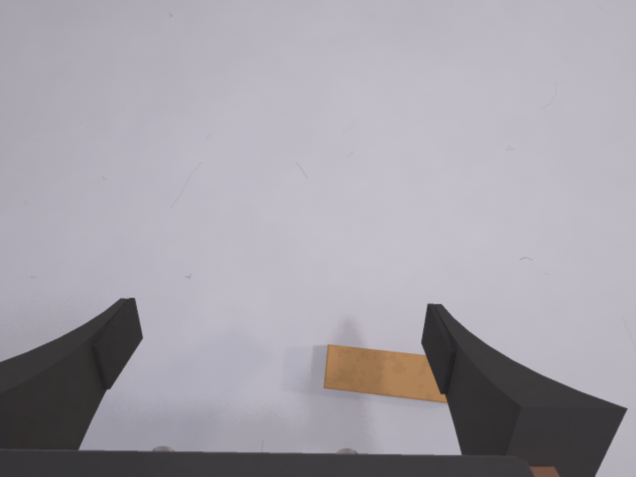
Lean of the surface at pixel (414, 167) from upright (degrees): 90
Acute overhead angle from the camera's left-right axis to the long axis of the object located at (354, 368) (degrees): 6
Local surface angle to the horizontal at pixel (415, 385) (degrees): 0
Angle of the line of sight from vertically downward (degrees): 17
